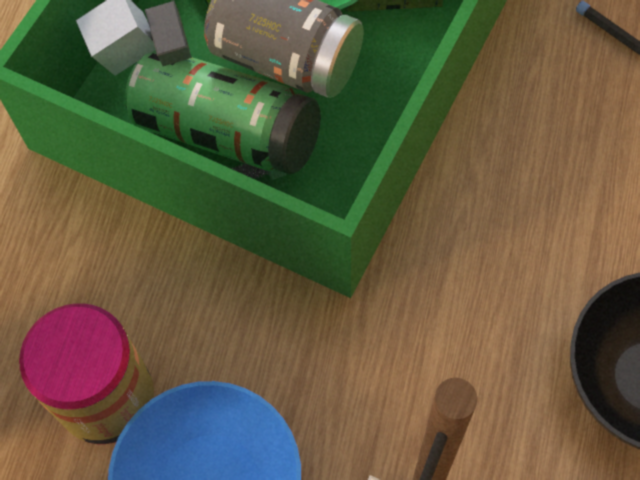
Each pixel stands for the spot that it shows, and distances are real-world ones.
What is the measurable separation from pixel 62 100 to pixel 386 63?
286mm

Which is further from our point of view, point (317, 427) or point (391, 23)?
point (391, 23)

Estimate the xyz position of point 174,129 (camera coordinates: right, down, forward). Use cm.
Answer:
(-11.3, -8.6, 85.9)

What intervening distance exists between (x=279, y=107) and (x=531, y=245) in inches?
9.02

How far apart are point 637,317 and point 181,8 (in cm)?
46.6

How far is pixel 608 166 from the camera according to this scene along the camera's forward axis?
0.903 metres

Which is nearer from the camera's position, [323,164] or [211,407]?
[211,407]

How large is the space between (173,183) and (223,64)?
163 mm

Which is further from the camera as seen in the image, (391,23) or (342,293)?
(391,23)

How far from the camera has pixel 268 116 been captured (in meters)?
0.821

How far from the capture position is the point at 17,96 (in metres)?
0.825

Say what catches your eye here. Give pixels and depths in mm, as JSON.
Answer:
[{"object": "block", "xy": [168, 33], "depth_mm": 842}]

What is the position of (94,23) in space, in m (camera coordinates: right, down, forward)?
(-0.174, -0.167, 0.852)

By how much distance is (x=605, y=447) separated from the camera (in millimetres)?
812

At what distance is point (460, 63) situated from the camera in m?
0.876

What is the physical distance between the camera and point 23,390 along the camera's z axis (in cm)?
84.0

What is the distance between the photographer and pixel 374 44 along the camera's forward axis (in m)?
0.951

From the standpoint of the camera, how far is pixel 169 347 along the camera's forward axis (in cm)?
85.1
